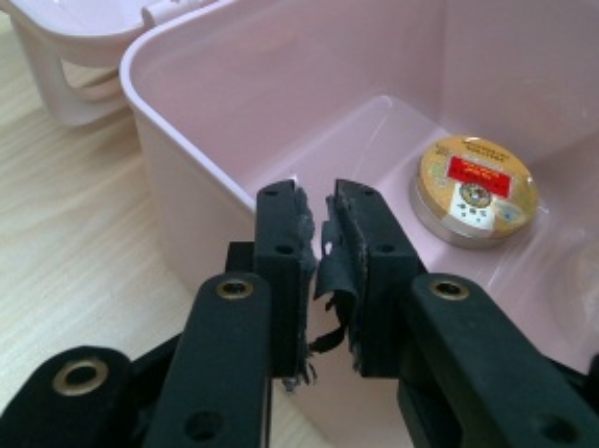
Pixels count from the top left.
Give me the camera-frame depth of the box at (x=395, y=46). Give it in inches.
around 11.5 in
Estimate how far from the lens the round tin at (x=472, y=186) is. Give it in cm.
around 26.2 cm
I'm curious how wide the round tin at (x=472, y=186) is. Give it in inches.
around 2.7 in
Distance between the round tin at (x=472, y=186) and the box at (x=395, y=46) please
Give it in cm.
around 10.2 cm
